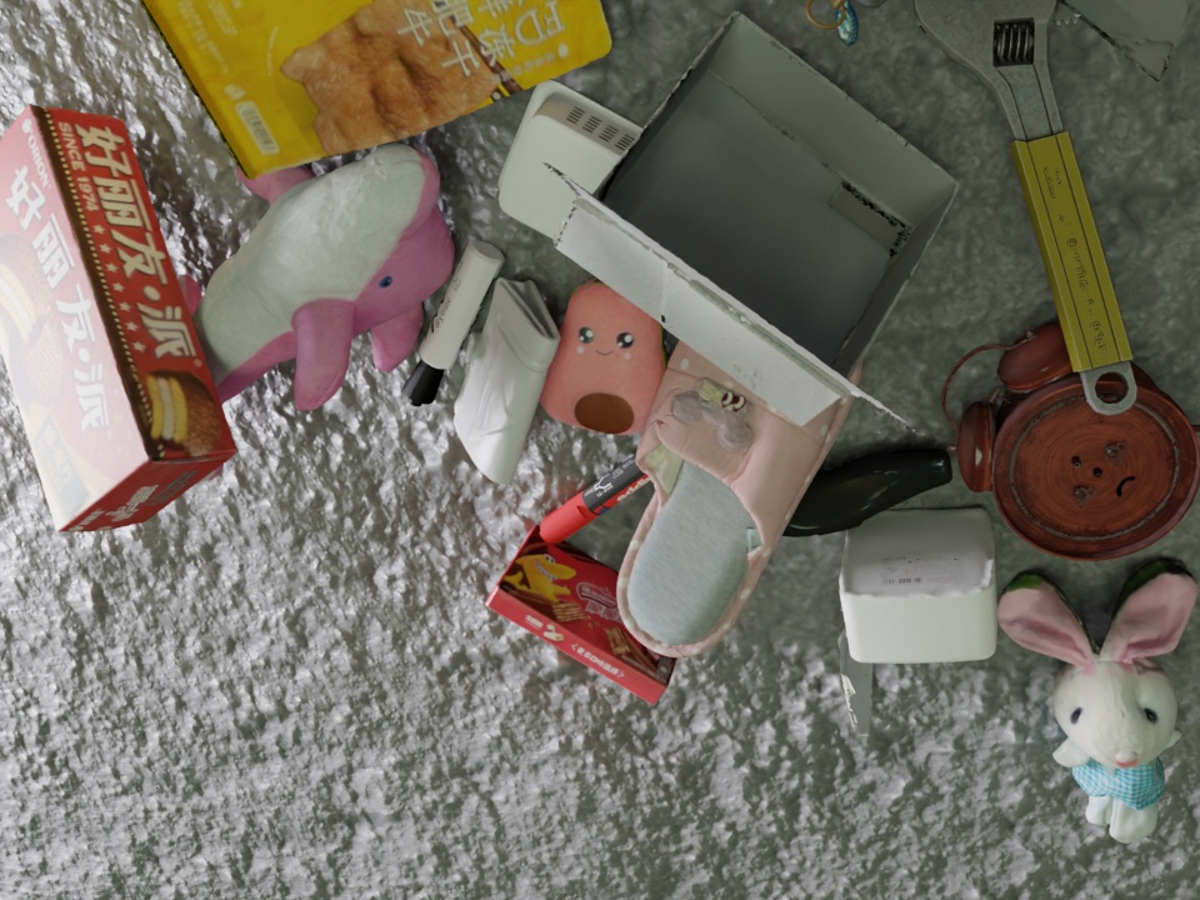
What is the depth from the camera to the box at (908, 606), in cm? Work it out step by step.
Edges: (868, 520), (868, 731)
Real size across the line of sight ≈ 13.9 cm
Size in pixels = 731 - 520 = 211 px
Focal length ≈ 1150 px
Depth = focal length · real size / size in pixels = 1150 · 13.9 / 211 = 75.8 cm
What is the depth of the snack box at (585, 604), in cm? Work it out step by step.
Edges: (507, 566), (674, 667)
Real size across the line of sight ≈ 13.5 cm
Size in pixels = √((674 - 507)² + (667 - 566)²) = 195 px
Depth = focal length · real size / size in pixels = 1150 · 13.5 / 195 = 79.6 cm
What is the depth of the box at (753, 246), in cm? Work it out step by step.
Edges: (517, 136), (904, 423)
Real size across the line of sight ≈ 22.0 cm
Size in pixels = √((904 - 517)² + (423 - 136)²) = 482 px
Depth = focal length · real size / size in pixels = 1150 · 22.0 / 482 = 52.5 cm
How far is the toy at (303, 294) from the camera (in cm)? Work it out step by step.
Edges: (184, 279), (448, 279)
Real size across the line of sight ≈ 16.8 cm
Size in pixels = 448 - 184 = 264 px
Depth = focal length · real size / size in pixels = 1150 · 16.8 / 264 = 73.2 cm
